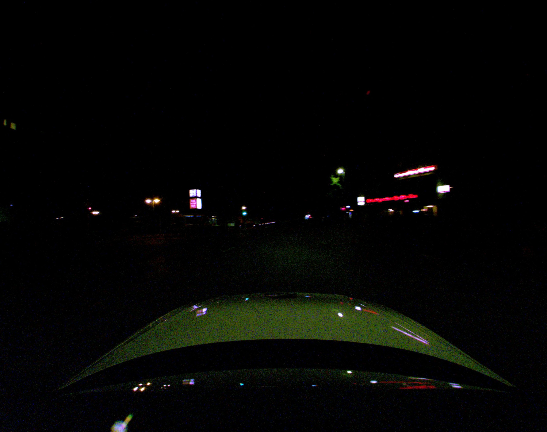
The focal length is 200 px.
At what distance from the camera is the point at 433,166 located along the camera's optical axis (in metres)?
24.6

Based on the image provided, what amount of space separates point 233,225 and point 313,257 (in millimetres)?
35675

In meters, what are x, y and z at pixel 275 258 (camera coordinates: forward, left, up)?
(7.85, 0.08, -1.65)

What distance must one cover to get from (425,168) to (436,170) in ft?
3.63

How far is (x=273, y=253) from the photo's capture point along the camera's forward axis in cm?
883

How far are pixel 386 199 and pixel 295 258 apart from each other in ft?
89.4

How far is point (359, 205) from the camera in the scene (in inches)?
1556

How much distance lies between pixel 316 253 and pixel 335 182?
79.1 feet

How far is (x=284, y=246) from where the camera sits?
432 inches

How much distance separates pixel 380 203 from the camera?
30458 mm

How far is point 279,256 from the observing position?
8.13 metres

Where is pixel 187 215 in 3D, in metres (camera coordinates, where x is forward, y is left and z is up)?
(46.52, 20.37, -0.06)

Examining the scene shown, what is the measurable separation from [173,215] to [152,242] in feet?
107

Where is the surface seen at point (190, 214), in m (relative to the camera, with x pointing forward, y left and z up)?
(46.60, 19.67, 0.05)

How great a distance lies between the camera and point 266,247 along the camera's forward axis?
35.1 ft

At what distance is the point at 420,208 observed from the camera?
92.5ft

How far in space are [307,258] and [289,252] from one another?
1509 millimetres

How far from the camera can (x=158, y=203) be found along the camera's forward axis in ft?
77.6
